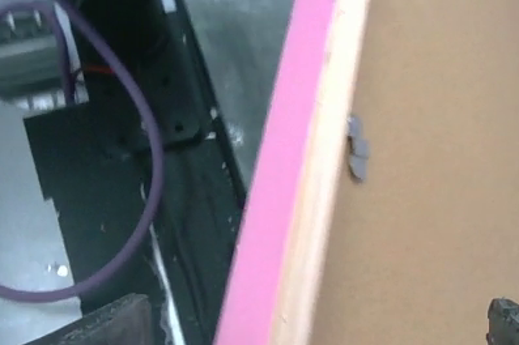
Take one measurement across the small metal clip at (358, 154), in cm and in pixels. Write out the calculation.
Physical size ≈ 2.2 cm
Edges: (356, 116), (361, 181)
Size in the image = sqrt((361 - 356)^2 + (181 - 116)^2) = 65 px
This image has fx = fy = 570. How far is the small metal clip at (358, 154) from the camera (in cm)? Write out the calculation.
Depth = focal length * physical size / size in the image = 570 * 2.2 / 65 = 19.3 cm
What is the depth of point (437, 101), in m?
0.243
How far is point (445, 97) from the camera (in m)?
0.249
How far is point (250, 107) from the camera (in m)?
0.433
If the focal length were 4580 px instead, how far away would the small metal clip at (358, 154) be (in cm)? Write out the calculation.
Depth = focal length * physical size / size in the image = 4580 * 2.2 / 65 = 155.0 cm
